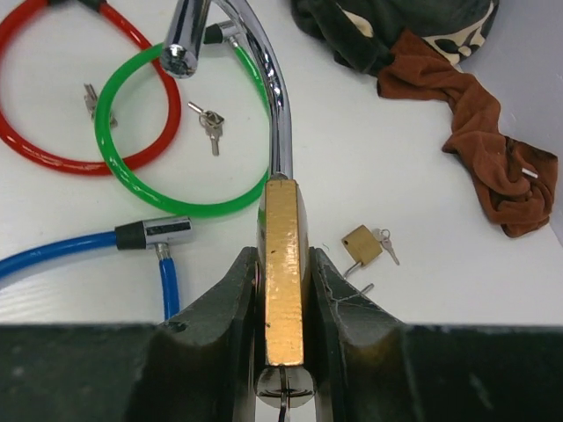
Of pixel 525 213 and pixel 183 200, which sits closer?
pixel 183 200

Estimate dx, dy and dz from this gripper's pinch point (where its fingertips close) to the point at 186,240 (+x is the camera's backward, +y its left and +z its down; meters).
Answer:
(-0.193, 0.086, 0.009)

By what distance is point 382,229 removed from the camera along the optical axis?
42.9 cm

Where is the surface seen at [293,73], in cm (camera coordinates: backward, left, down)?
(-48.8, -1.6, -17.7)

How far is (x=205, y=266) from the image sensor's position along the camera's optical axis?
0.339m

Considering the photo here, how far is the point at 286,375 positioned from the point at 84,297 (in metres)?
0.259

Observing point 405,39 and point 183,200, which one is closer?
point 183,200

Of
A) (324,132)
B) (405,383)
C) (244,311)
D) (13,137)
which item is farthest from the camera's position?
(324,132)

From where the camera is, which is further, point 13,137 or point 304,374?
point 13,137

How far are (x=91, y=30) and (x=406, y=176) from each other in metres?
0.398

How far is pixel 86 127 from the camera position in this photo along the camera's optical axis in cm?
35.3

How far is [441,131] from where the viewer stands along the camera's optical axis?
0.553 meters

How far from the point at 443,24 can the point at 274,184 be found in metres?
0.573

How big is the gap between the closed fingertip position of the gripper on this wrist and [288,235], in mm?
54

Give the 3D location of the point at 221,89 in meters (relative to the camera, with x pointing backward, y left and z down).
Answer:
(-0.432, 0.068, -0.138)

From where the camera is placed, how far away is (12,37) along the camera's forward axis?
1.197 ft

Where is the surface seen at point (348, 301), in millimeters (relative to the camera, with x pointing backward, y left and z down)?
(-89, -16, 21)

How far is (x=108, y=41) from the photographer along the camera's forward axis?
0.403 meters

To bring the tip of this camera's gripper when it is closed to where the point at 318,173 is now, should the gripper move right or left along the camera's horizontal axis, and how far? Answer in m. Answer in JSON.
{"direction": "right", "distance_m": 0.040}

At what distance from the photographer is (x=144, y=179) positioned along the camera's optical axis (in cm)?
35.3

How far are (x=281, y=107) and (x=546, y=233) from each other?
1.890 ft

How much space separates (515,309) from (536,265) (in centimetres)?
9.0

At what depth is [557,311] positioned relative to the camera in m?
0.486

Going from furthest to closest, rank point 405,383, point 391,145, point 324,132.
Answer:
1. point 391,145
2. point 324,132
3. point 405,383

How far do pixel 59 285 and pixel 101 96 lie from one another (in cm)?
17.0

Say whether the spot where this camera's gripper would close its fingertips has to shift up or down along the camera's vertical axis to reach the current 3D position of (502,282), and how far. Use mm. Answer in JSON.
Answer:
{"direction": "down", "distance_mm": 73}

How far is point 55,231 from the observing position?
30.6 cm
